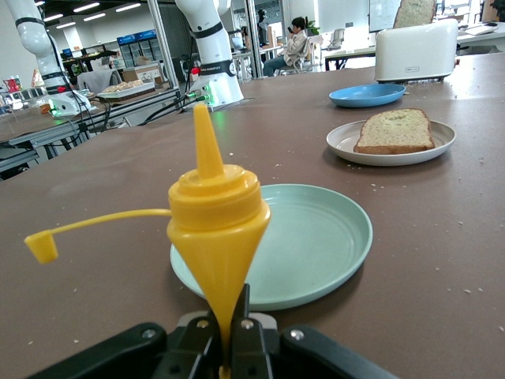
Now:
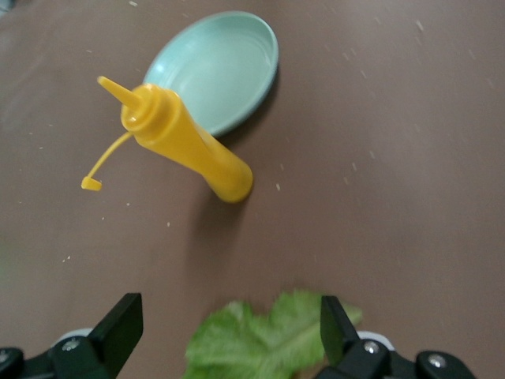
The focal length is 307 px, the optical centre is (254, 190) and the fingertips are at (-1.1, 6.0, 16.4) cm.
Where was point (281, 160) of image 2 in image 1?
out of view
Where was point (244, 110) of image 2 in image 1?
[302, 293]
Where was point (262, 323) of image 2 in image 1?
out of view
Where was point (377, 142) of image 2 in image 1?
out of view
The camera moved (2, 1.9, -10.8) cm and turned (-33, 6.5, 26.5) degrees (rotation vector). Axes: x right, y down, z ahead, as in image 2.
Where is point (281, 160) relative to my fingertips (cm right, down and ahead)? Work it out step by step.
In image 1: out of view, so can't triangulate
Estimated depth ≈ 32.4 cm
Right of the camera = (x − centre x) × depth / focal length = (281 − 254) × 32.4 / 307 = 2.8 cm
Down from the camera = (y − centre y) × depth / focal length = (160 − 190) × 32.4 / 307 = -3.2 cm
Offset = (right, down, depth) − fingertips = (2.8, -3.2, 32.4) − (-1.1, 6.0, 16.4) = (3.9, -9.2, 16.0) cm
Is that point where the fingertips would close? no
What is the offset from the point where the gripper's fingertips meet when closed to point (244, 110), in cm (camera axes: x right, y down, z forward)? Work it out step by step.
In image 1: (302, 293)
Lens distortion: small
Without the rotation = (302, 293) rotated by (33, -6.5, -26.5) degrees = (266, 93)
Parallax in x = 266 − 244 = 22 px
Pixels from centre = 266 − 254 = 12 px
Depth = (focal length × move right − pixels from centre × move ahead) / parallax = (307 × 2 − 12 × (-10.8)) / 22 = (614 − (-129.6)) / 22 = 743.6 / 22 = 33.8 cm
Right of the camera = (x − centre x) × depth / focal length = (244 − 254) × 33.8 / 307 = -1.1 cm
Down from the camera = (y − centre y) × depth / focal length = (110 − 190) × 33.8 / 307 = -8.8 cm
Offset = (right, down, depth) − fingertips = (-1.1, -8.8, 33.8) − (-1.1, 6.0, 16.4) = (0.0, -14.8, 17.4) cm
Is that point where the fingertips would close? no
